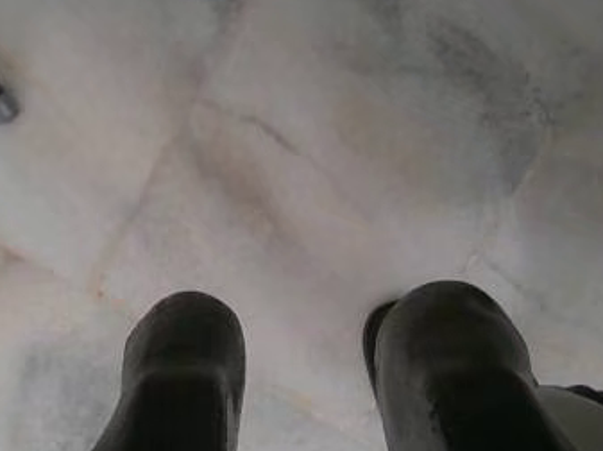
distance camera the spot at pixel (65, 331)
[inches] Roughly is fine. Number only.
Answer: 24
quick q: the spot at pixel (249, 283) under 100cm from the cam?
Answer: Yes.
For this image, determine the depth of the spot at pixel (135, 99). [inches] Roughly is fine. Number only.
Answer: 25
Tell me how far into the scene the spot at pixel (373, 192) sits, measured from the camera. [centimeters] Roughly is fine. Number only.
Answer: 61
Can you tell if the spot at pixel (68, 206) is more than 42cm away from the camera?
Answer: Yes.
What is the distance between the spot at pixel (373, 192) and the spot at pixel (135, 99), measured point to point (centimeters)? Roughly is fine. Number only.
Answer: 22
